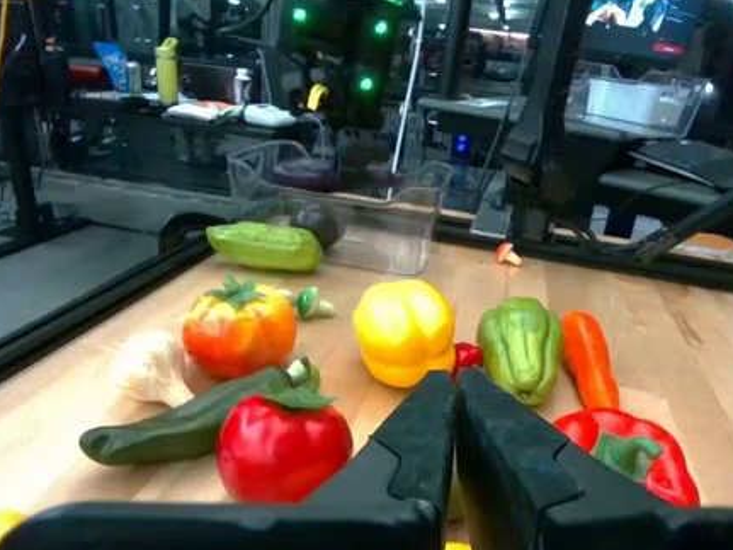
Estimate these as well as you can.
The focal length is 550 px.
Operator: Under the rule 'ignore the yellow pepper at column 403, row 317 unless it is the farther of it and the red pepper at column 630, row 443 from the lens', is the yellow pepper at column 403, row 317 ignored?
Robot: no
Operator: If a robot asked for the rightmost of the tomato at column 240, row 317 and the red pepper at column 630, row 443 picked the tomato at column 240, row 317, did it make a mistake?
Robot: yes
Operator: With y measured upward from the image's bottom edge, is the y of the red pepper at column 630, row 443 less than the y of the yellow pepper at column 403, row 317?
Robot: yes
Operator: Is it wrong to say that the tomato at column 240, row 317 sits left of the red pepper at column 630, row 443 from the camera's point of view?
Robot: no
Operator: With scissors working up from the picture's bottom, which of the red pepper at column 630, row 443 or the yellow pepper at column 403, row 317 do they reach first?
Robot: the red pepper
Operator: With one ping from a sonar on the camera, would it pick up the echo off the red pepper at column 630, row 443 after the one off the yellow pepper at column 403, row 317?
Robot: no
